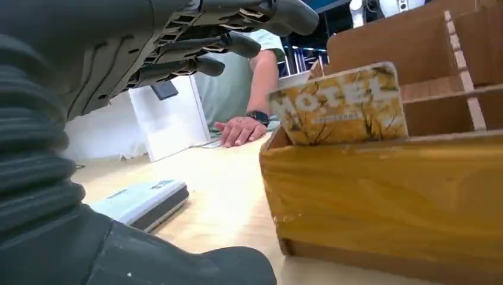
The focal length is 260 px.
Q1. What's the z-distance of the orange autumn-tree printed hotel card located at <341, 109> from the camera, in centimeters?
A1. 11.0 cm

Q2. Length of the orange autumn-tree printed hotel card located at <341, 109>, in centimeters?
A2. 5.2 cm

